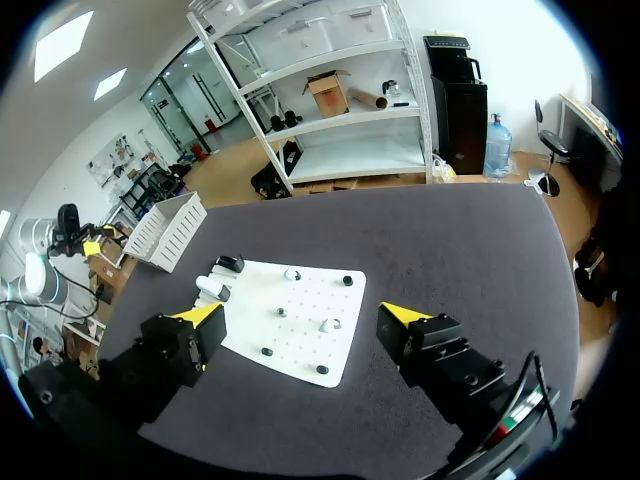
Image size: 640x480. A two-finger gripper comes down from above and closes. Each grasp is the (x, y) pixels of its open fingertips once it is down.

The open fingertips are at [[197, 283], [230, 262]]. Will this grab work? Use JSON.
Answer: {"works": false, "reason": "misses"}

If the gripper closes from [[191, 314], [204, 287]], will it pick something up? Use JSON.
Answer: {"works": false, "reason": "finger_hits_object"}

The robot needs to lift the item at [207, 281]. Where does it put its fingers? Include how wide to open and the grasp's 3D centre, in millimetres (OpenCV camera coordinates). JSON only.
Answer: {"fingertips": [[211, 302], [223, 281]], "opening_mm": 46, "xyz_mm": [-161, 105, 344]}

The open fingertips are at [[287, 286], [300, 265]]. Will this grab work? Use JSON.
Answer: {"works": true}

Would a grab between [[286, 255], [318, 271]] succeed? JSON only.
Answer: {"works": false, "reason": "misses"}

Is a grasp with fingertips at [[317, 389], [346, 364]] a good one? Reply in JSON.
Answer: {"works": false, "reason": "slips"}

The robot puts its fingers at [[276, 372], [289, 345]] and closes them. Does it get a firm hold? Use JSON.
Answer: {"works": false, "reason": "misses"}

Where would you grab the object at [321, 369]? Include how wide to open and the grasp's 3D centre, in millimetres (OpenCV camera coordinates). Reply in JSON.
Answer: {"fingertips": [[317, 381], [328, 358]], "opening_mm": 33, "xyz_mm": [18, 162, 212]}

